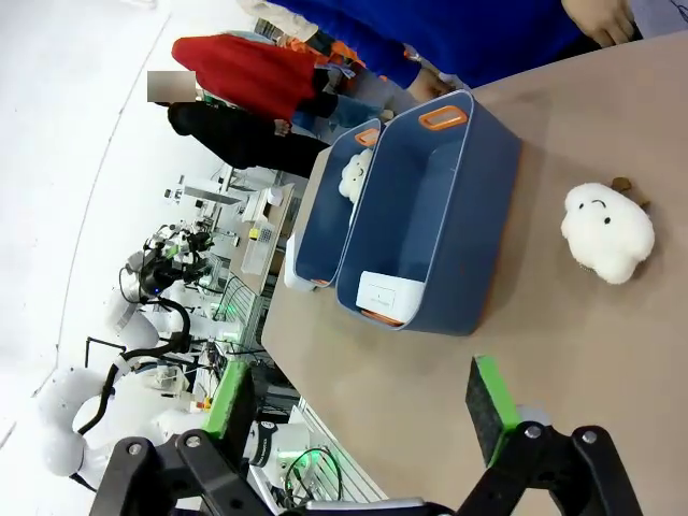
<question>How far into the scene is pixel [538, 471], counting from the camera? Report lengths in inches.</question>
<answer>3.3</answer>
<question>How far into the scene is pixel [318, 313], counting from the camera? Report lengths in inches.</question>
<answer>31.8</answer>
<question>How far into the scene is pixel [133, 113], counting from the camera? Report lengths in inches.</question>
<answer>158.5</answer>
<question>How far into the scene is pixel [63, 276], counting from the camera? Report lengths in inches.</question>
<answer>149.5</answer>
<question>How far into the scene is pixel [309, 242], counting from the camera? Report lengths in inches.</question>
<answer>28.9</answer>
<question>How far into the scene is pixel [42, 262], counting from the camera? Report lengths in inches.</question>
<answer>143.9</answer>
